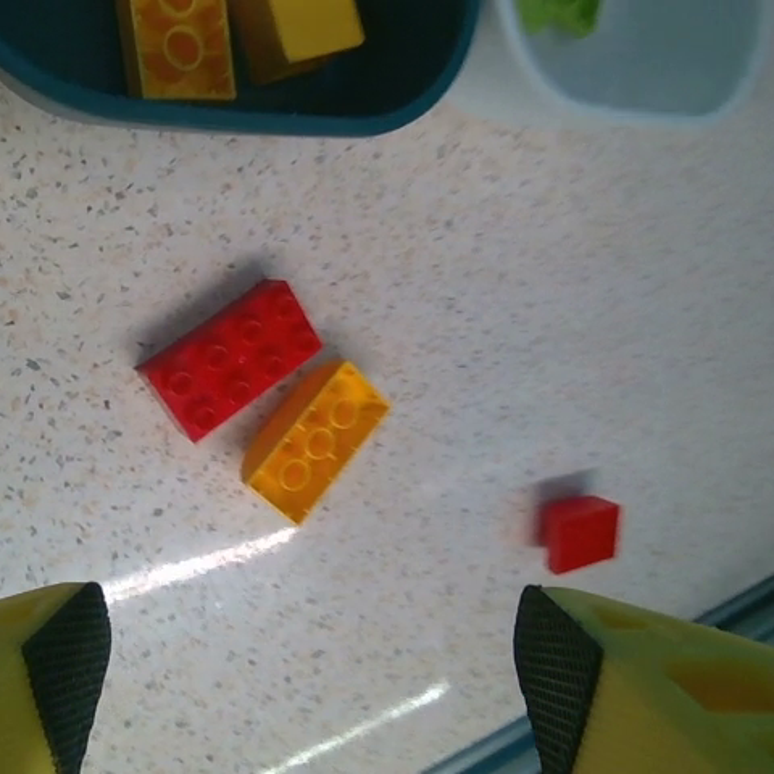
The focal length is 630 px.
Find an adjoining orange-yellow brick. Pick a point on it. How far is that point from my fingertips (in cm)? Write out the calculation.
Where the fingertips would meet: pixel (311, 616), depth ~ 9.3 cm
Adjoining orange-yellow brick: pixel (315, 437), depth ~ 25.5 cm
Forward = object depth - fingertip depth = 25.5 - 9.3 = 16.2 cm
Right of the fingertips ~ 0.4 cm
Down from the fingertips ~ -1.3 cm
Straight-line distance = sqrt(forward**2 + right**2 + down**2) = sqrt(16.2**2 + 0.4**2 + (-1.3)**2) = 16.3 cm
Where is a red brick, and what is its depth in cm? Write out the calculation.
Position in the image: (229, 358)
Opposite edges: (165, 406), (301, 307)
Span in the image = sqrt((301 - 165)**2 + (406 - 307)**2) = 168 px
True span ~ 6.3 cm
Depth = focal length * true span / span in the image = 630 * 6.3 / 168 = 23.6 cm
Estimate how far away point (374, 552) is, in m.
0.30
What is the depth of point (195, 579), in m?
0.26
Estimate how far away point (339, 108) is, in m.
0.24
